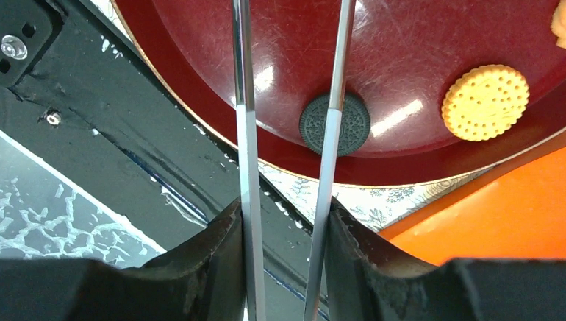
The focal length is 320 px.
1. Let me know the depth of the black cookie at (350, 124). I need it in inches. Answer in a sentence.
The depth of the black cookie at (350, 124) is 7.9 inches.
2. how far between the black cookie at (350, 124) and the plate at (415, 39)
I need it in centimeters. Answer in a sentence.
The direct distance between the black cookie at (350, 124) and the plate at (415, 39) works out to 6.2 centimeters.
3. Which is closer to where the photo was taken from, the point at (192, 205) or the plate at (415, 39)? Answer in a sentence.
In the comparison between the point at (192, 205) and the plate at (415, 39), the closer to the camera is the plate at (415, 39).
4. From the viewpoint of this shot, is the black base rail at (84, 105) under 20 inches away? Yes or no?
Yes
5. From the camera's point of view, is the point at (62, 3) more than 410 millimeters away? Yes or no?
No
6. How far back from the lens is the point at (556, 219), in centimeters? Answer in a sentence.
From where the picture was taken, the point at (556, 219) is about 24.7 centimeters away.
